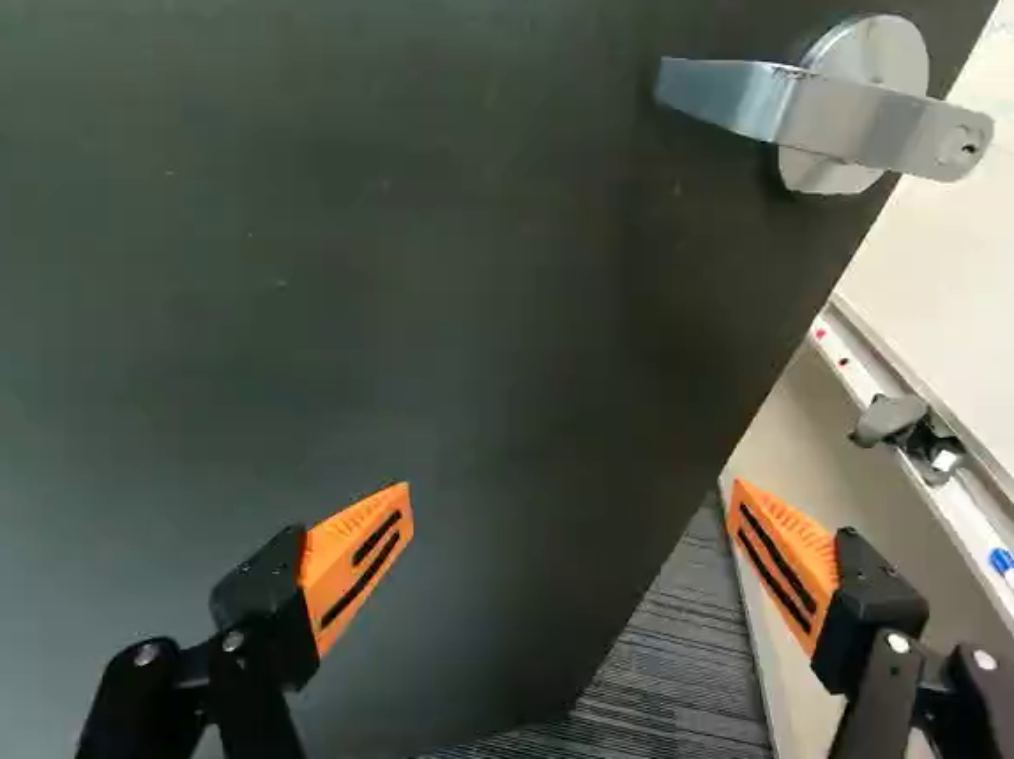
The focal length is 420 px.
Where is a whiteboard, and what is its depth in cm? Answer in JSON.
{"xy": [977, 279], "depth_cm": 58.6}
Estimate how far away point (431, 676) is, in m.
0.516
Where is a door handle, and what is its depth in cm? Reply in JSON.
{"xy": [852, 117], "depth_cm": 15.0}
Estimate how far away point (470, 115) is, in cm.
17.1
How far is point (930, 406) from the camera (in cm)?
59.1
